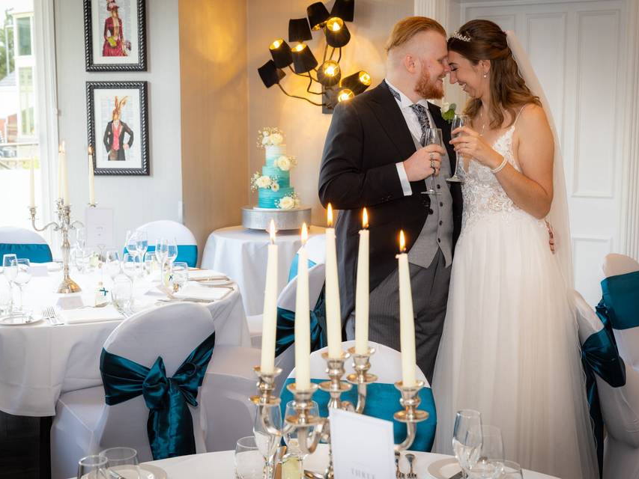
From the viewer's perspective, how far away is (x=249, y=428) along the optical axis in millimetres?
2923

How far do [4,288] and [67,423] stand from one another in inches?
23.7

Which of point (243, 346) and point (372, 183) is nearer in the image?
point (372, 183)

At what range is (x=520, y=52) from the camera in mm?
2806

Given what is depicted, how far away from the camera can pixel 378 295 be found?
2.72 meters

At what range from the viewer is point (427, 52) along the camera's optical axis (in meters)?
2.77

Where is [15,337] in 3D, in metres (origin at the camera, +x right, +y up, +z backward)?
(-1.10, -0.35, -2.69)

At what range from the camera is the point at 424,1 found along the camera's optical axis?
17.2ft

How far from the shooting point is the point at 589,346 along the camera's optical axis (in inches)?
98.9

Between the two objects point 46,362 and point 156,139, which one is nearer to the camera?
point 46,362

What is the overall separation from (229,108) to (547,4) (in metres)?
2.44

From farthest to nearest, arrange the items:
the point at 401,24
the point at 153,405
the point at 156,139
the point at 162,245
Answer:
the point at 156,139
the point at 162,245
the point at 401,24
the point at 153,405

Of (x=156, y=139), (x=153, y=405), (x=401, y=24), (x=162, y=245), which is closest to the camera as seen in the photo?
(x=153, y=405)

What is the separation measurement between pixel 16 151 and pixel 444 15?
3.14 metres

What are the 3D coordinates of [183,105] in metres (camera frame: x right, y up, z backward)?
(-0.93, 0.92, -5.10)

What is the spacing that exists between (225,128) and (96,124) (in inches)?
39.0

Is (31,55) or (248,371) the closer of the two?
(248,371)

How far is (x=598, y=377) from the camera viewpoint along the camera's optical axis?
8.16 feet

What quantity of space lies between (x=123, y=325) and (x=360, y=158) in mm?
1046

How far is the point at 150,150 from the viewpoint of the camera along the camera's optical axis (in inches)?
203

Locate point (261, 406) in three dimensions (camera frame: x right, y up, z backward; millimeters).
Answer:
(-89, -259, -1153)

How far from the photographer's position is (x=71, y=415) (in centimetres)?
270

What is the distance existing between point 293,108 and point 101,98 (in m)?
1.54
